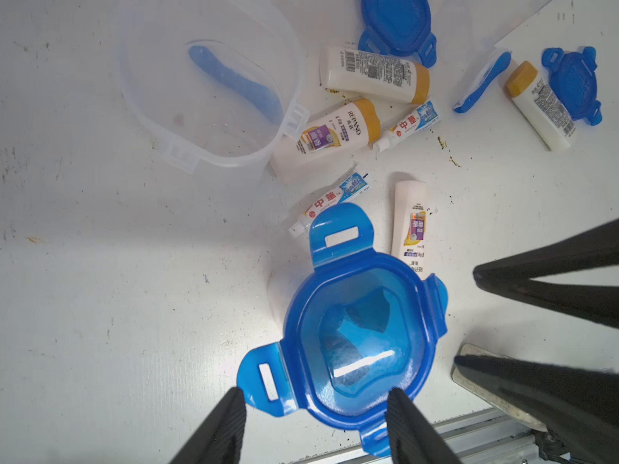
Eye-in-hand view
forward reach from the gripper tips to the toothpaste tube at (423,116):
270 millimeters.
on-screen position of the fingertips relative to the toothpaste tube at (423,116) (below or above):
Below.
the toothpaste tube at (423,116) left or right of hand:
Right.
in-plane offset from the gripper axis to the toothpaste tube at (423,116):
Right by 139 millimeters; up by 80 millimeters.
